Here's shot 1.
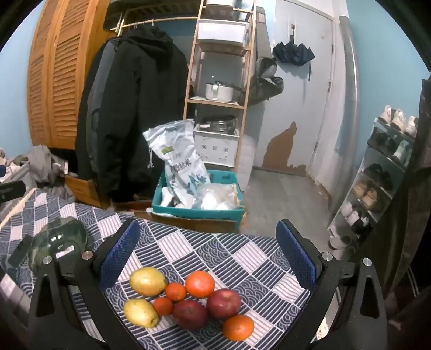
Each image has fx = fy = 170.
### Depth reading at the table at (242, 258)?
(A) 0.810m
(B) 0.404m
B

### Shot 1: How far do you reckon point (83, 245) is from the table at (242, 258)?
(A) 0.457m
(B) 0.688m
A

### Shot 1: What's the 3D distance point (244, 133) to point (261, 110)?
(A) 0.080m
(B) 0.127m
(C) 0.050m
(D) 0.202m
D

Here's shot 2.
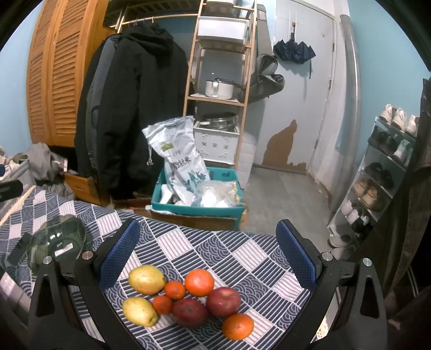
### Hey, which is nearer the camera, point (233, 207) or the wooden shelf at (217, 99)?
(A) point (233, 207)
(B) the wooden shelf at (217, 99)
A

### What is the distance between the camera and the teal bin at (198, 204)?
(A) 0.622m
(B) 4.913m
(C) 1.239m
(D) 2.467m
A

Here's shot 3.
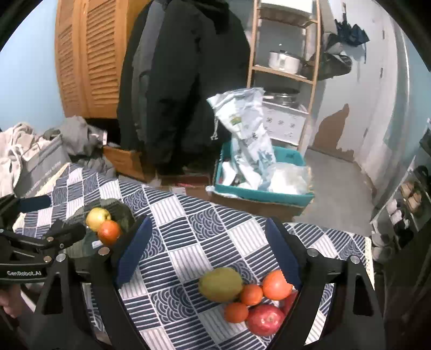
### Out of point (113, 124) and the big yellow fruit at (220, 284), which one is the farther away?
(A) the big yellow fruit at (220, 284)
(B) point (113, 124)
B

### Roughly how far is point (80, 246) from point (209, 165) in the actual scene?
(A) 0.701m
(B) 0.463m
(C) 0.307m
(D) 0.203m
A

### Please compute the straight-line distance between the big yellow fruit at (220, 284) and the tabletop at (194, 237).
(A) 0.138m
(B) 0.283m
A

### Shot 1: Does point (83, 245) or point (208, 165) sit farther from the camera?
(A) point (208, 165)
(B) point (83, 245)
A

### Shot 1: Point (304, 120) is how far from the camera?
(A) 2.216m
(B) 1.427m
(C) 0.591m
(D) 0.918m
B

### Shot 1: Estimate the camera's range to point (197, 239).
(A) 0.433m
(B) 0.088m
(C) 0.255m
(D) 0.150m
A

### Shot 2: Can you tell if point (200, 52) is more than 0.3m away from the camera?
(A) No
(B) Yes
B

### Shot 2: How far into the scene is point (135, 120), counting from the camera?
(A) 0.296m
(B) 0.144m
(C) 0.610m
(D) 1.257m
C

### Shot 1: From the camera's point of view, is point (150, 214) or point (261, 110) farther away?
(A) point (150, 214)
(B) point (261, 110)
B

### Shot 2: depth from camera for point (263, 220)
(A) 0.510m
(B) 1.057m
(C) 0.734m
B

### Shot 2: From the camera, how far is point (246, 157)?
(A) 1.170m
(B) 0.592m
A

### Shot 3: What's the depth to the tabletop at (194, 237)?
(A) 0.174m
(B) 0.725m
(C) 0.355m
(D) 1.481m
C

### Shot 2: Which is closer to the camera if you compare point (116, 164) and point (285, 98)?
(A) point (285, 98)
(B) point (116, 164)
B

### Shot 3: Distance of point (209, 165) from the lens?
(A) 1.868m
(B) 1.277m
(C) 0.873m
C

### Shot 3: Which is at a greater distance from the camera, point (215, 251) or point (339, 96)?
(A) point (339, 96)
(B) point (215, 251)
A

